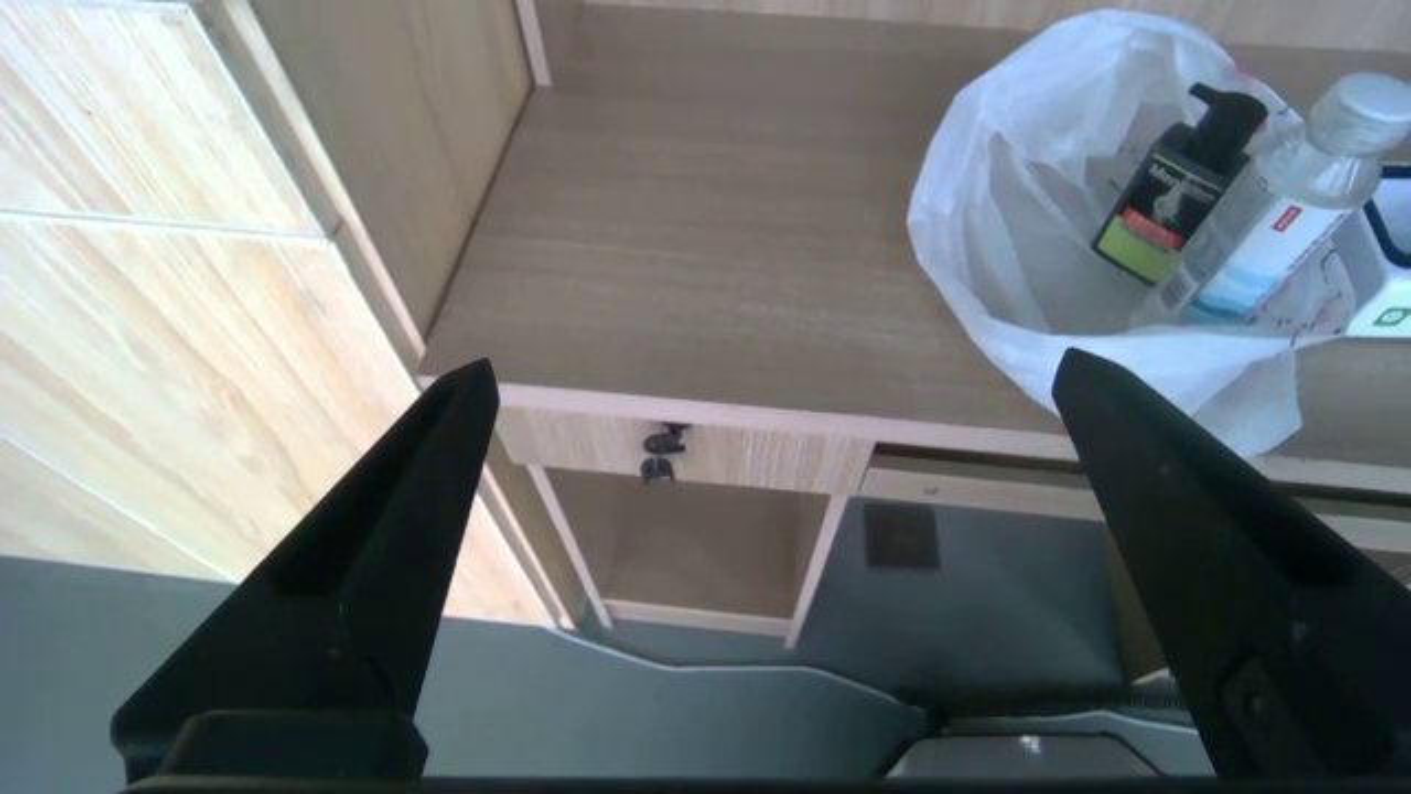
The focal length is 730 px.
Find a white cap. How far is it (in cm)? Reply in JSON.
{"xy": [1359, 120], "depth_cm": 33.2}
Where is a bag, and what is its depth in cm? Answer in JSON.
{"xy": [1050, 131], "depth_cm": 55.3}
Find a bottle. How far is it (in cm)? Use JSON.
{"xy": [1193, 164], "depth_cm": 44.5}
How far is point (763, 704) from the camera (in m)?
1.03
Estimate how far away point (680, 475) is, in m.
0.56
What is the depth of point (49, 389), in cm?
57.7
